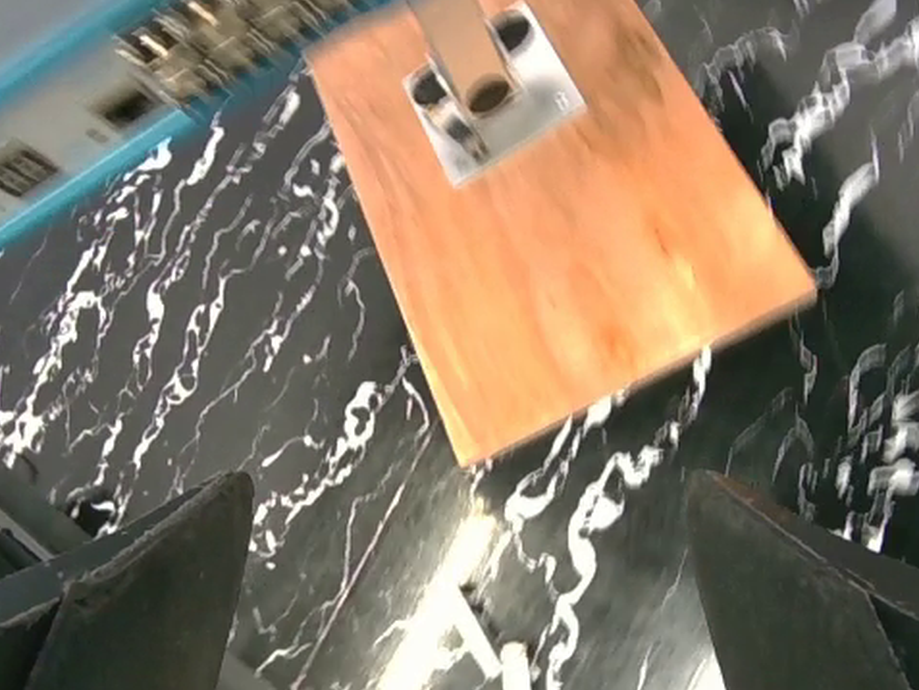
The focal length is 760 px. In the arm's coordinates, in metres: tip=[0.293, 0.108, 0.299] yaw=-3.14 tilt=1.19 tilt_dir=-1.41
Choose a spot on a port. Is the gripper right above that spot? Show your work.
Port: at (131, 103)
Where the gripper would land: (670, 564)
Gap right in the picture ≈ -0.091 m
Gap up in the picture ≈ 0.106 m
Picture right, in the arm's axes = (cos(yaw), sin(yaw)) = (cos(-3.14), sin(-3.14)) = (-1.000, -0.002)
Picture up, in the arm's axes = (-sin(yaw), cos(yaw)) = (0.002, -1.000)
Move = gap right × picture right + gap up × picture up = -0.091 × (-1.000, -0.002) + 0.106 × (0.002, -1.000) = (0.091, -0.106) m
New position = tip + move = (0.293, 0.108) + (0.091, -0.106) = (0.384, 0.002) m
Length of the move = √(0.091² + (-0.106)²) = 0.140 m
Lined up (within 0.02 m)? 0.140 ≥ 0.02, so no
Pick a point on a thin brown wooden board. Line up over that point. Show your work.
Thin brown wooden board: at (619, 247)
Where the gripper would land: (670, 564)
Gap right in the picture ≈ -0.014 m
Gap up in the picture ≈ 0.182 m
Picture right, in the arm's axes = (cos(yaw), sin(yaw)) = (cos(-3.14), sin(-3.14)) = (-1.000, -0.002)
Picture up, in the arm's axes = (-sin(yaw), cos(yaw)) = (0.002, -1.000)
Move = gap right × picture right + gap up × picture up = -0.014 × (-1.000, -0.002) + 0.182 × (0.002, -1.000) = (0.014, -0.182) m
New position = tip + move = (0.293, 0.108) + (0.014, -0.182) = (0.307, -0.074) m
Length of the move = √(0.014² + (-0.182)²) = 0.183 m
Lined up already (within 0.02 m)? 0.183 ≥ 0.02, so no
